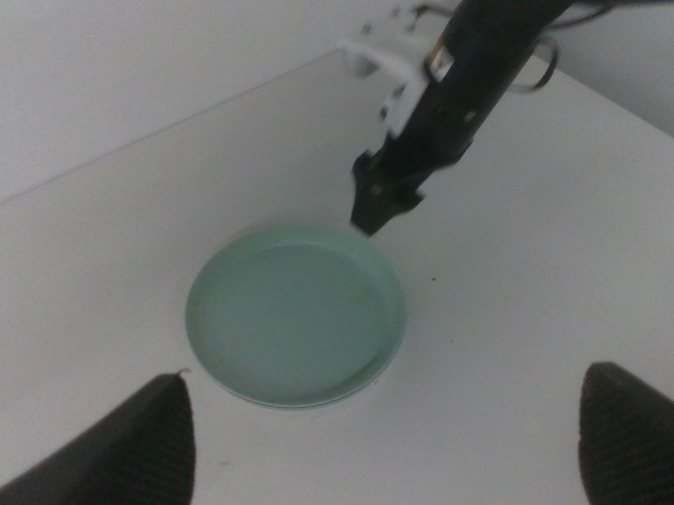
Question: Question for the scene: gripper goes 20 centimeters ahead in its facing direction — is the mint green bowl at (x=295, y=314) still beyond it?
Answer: yes

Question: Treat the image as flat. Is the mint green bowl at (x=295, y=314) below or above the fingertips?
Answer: above

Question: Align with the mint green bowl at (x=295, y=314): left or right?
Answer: left

